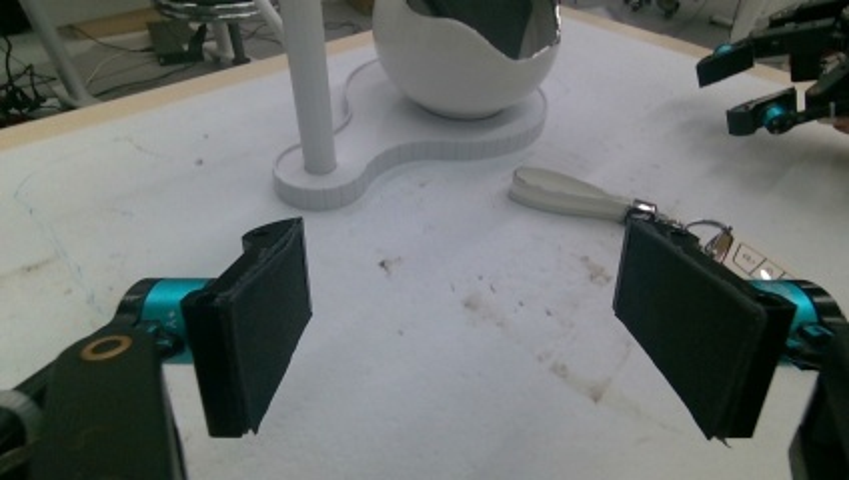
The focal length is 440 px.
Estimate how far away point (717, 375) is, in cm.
7.4
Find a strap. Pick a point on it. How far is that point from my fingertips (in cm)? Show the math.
Where the fingertips would meet: at (461, 268), depth ≈ 11.4 cm
Strap: at (575, 193), depth ≈ 26.9 cm
Forward = object depth - fingertip depth = 26.9 - 11.4 = 15.5 cm
Right of the fingertips ≈ 8.4 cm
Down from the fingertips ≈ -3.7 cm
Distance = √(forward² + right² + down²) = √(15.5² + 8.4² + (-3.7)²) = 18.0 cm
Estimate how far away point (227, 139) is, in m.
0.315
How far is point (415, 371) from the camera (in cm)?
19.2
